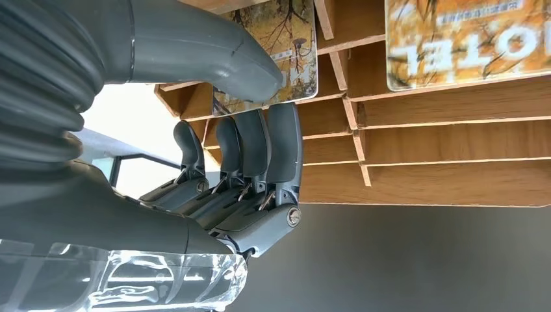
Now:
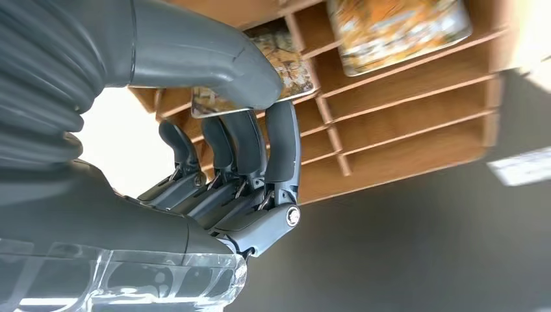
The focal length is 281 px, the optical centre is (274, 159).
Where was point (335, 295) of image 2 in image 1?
[344, 301]
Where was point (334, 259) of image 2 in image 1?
[352, 263]
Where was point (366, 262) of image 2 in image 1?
[384, 278]
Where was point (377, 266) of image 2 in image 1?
[394, 286]
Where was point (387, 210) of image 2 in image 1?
[424, 227]
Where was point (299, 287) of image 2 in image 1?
[310, 281]
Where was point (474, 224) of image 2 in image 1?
[524, 276]
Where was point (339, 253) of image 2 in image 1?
[359, 259]
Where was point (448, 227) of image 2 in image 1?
[490, 268]
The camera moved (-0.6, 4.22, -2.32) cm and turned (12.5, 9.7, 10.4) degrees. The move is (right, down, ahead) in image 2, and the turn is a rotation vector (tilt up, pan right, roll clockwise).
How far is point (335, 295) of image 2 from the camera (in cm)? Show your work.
Match in image 1: (344, 301)
Lens distortion: small
With the camera's turn undone = (344, 301) rotated by (-12.5, -9.7, -10.4) degrees = (334, 368)
Parallax in y = 368 − 295 = 73 px
Pixels from centre = 368 − 159 = 209 px
Depth = (focal length × move down − pixels from centre × move ahead) / parallax = (281 × 4.22 − 209 × (-2.32)) / 73 = (1185.82 − (-484.88)) / 73 = 1670.7 / 73 = 22.9 cm
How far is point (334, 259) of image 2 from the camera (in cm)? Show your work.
Match in image 1: (352, 263)
Lens distortion: small
With the camera's turn undone = (352, 263) rotated by (-12.5, -9.7, -10.4) degrees = (332, 321)
Parallax in y = 321 − 259 = 62 px
Pixels from centre = 321 − 159 = 162 px
Depth = (focal length × move down − pixels from centre × move ahead) / parallax = (281 × 4.22 − 162 × (-2.32)) / 62 = (1185.82 − (-375.84)) / 62 = 1561.66 / 62 = 25.2 cm
